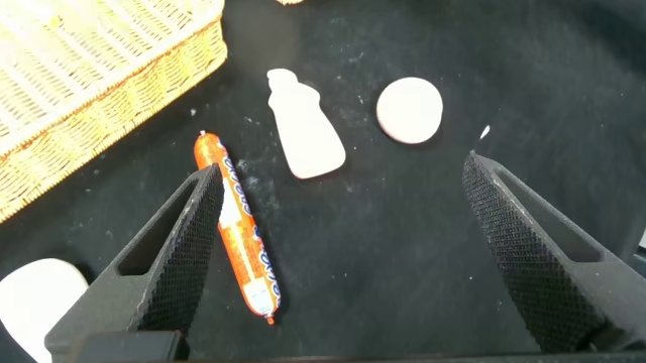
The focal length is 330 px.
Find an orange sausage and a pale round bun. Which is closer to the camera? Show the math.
Orange sausage: pixel (236, 226), depth ≈ 26.6 cm
Pale round bun: pixel (409, 104), depth ≈ 33.0 cm
Compare the depths: 26.6 < 33.0
Closer to the camera: orange sausage
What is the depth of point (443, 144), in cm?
35.6
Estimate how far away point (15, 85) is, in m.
0.302
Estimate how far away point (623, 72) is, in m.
0.440
